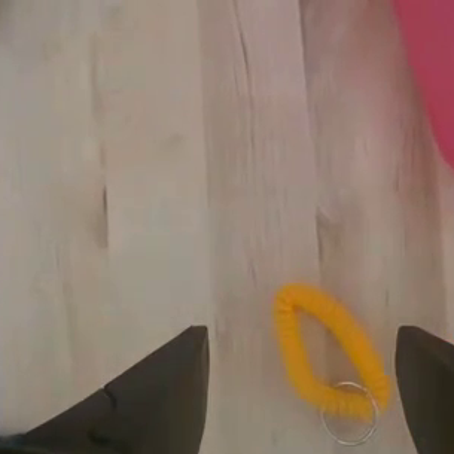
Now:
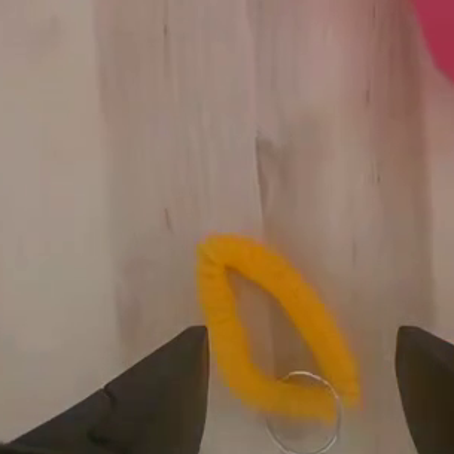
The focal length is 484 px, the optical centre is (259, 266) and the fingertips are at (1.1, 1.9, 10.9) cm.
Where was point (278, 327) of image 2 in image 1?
[331, 349]
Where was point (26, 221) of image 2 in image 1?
[154, 273]
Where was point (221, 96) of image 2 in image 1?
[291, 186]
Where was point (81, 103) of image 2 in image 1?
[193, 191]
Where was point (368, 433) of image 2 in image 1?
[397, 429]
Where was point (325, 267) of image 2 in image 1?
[365, 306]
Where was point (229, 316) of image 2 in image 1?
[296, 341]
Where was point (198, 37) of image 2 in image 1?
[276, 145]
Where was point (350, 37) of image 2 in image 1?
[384, 145]
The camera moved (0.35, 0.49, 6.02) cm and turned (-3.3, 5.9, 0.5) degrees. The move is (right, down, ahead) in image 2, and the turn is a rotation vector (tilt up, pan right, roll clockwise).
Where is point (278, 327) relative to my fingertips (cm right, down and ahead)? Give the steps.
In image 1: (331, 349)
Lens distortion: small
Corrected for the turn = (331, 349) rotated by (3.3, -5.9, -0.5) degrees = (281, 319)
Disparity in y = 319 - 327 = -8 px, too small to triangulate
Depth: about 14.6 cm
Right of the camera = (x - centre x) * depth / focal length = (278 - 259) * 14.6 / 484 = 0.6 cm
Down from the camera = (y - centre y) * depth / focal length = (327 - 266) * 14.6 / 484 = 1.8 cm
Offset = (right, down, depth) - fingertips = (0.6, 1.8, 14.6) - (1.1, 1.9, 10.9) = (-0.5, -0.1, 3.7) cm
Between the fingers? no
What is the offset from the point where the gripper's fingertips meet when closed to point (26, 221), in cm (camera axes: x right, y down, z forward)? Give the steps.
In image 1: (154, 273)
Lens distortion: small
Corrected for the turn = (154, 273) rotated by (3.3, -5.9, -0.5) degrees = (100, 246)
Disparity in x = 100 - 26 = 74 px
Pixels from centre = 100 - 259 = -159 px
Depth = (focal length * move right - pixels from centre * move ahead) / disparity = (484 * 0.35 - (-159) * 6.02) / 74 = (169.4 - (-957.18)) / 74 = 1126.58 / 74 = 15.2 cm
Right of the camera = (x - centre x) * depth / focal length = (26 - 259) * 15.2 / 484 = -7.3 cm
Down from the camera = (y - centre y) * depth / focal length = (221 - 266) * 15.2 / 484 = -1.4 cm
Offset = (right, down, depth) - fingertips = (-7.3, -1.4, 15.2) - (1.1, 1.9, 10.9) = (-8.4, -3.3, 4.3) cm
Between the fingers? no
